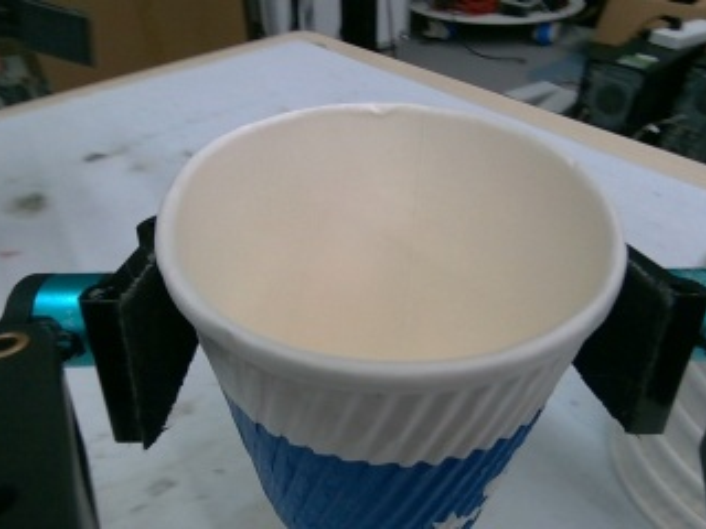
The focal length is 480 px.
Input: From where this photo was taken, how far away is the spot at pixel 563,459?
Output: 6.9 in
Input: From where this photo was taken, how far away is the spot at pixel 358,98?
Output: 17.0 in
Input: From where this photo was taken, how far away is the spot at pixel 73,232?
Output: 11.3 in
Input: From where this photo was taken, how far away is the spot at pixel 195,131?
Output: 15.4 in
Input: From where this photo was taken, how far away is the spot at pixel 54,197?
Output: 12.5 in
